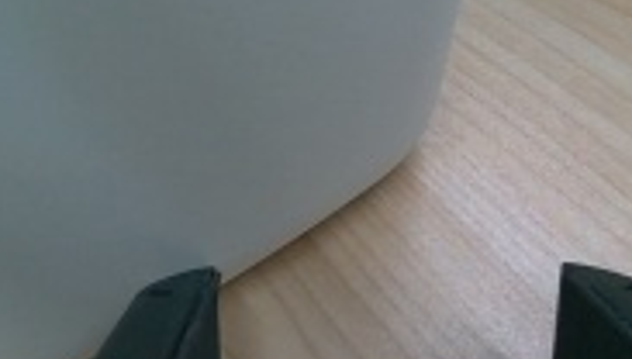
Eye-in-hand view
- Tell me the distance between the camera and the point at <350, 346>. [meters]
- Around 0.113 m
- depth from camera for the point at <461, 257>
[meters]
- Around 0.123 m
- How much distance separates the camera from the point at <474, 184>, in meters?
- Around 0.132 m
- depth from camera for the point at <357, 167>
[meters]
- Around 0.107 m
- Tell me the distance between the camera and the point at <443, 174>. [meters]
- Around 0.133 m
